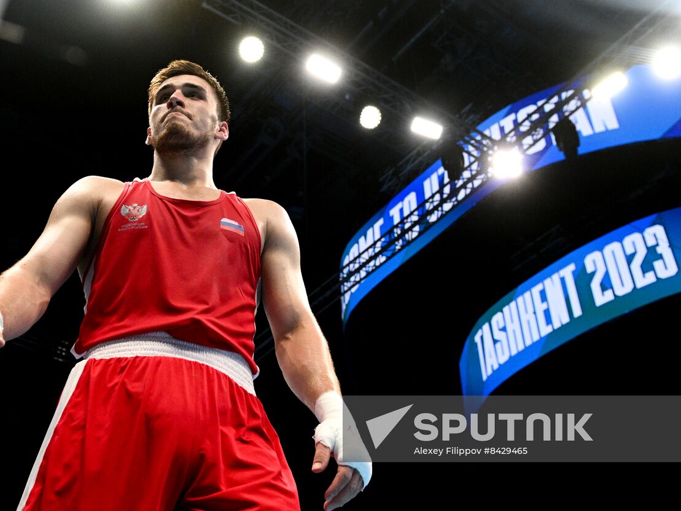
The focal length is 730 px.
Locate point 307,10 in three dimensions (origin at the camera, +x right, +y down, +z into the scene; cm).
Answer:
(-37, -275, 818)

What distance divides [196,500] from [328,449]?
29 centimetres

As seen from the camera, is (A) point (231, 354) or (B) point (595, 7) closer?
(A) point (231, 354)

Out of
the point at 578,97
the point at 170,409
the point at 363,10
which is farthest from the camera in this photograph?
the point at 363,10

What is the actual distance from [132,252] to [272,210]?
466mm

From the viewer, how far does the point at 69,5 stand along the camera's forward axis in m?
7.58

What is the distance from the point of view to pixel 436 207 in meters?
7.41

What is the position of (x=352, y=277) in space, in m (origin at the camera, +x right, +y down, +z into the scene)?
(0.14, 0.25, 8.28)

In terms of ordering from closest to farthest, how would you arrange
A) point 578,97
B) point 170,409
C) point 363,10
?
point 170,409 → point 578,97 → point 363,10

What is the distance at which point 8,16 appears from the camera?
23.2 ft

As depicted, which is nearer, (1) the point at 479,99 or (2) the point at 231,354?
(2) the point at 231,354

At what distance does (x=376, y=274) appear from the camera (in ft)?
26.1

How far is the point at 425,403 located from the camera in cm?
868

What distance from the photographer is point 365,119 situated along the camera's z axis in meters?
7.55

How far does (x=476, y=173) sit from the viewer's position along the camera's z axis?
709cm

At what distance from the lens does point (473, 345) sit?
7678 millimetres

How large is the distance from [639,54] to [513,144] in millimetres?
1300

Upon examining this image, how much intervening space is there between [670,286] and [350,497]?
5013mm

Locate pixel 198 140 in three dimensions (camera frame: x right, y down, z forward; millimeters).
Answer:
(-422, -339, 2144)

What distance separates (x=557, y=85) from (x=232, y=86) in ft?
12.8

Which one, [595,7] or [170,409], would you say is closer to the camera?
[170,409]

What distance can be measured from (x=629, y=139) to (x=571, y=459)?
3.35 meters

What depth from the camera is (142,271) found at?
5.76 feet
